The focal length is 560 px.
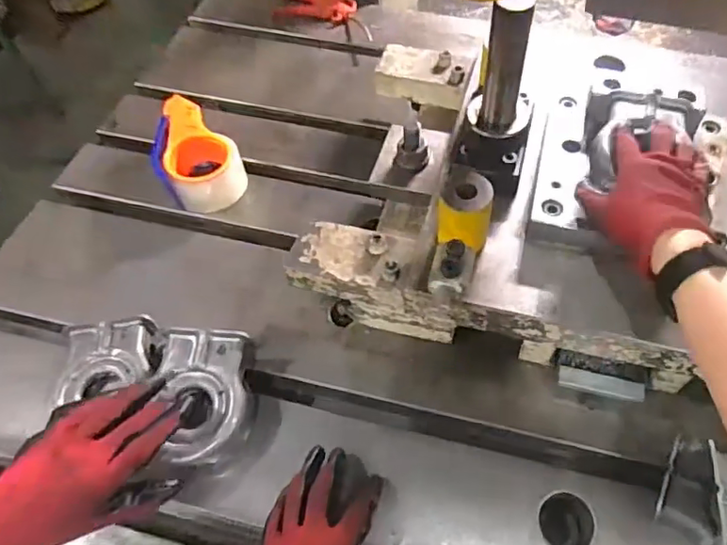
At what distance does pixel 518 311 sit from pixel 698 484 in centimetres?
22.4

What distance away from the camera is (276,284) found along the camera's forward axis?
2.131ft

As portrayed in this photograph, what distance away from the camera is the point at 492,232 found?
0.569m

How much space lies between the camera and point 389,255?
568 millimetres

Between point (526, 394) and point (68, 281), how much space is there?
20.90 inches

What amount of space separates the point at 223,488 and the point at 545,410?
331 millimetres

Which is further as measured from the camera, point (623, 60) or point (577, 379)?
point (623, 60)

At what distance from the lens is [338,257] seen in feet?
1.896

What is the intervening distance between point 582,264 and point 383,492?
11.54 inches

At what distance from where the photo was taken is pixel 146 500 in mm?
515

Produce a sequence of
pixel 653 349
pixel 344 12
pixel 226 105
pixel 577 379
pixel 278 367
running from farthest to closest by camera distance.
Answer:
1. pixel 344 12
2. pixel 226 105
3. pixel 278 367
4. pixel 577 379
5. pixel 653 349

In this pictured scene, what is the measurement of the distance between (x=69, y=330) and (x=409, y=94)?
1.611 feet

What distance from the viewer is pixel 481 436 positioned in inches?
22.11

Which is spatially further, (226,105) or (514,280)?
(226,105)

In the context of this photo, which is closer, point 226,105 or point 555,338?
point 555,338

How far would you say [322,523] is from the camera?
0.475 meters

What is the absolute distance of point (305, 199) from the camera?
737 millimetres

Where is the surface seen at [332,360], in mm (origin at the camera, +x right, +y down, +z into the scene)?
(-31, 97, 626)

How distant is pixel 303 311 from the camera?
64.1 centimetres

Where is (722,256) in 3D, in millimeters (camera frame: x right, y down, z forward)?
(257, -11, 370)

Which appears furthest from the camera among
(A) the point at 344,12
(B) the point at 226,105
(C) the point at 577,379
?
(A) the point at 344,12

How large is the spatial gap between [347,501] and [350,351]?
0.573 feet

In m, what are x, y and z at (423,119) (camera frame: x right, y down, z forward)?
(0.083, -0.209, 0.748)
